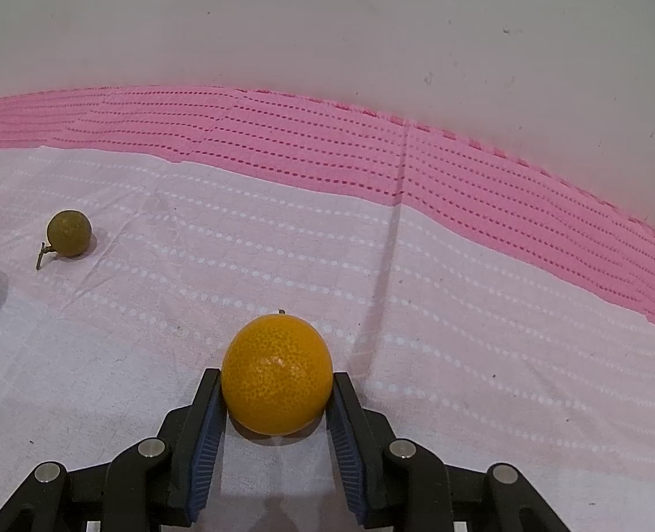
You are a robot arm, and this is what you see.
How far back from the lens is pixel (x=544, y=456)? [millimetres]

It's roughly 114 millimetres from the lens.

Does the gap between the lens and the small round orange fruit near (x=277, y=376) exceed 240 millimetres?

no

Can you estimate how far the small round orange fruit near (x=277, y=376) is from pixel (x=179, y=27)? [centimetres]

Looks like 35.4 centimetres.

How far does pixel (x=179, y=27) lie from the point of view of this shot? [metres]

Around 0.278 metres.

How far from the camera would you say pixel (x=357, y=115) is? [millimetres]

Its depth is about 299 millimetres.

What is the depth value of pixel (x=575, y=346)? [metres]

Around 0.161 metres.

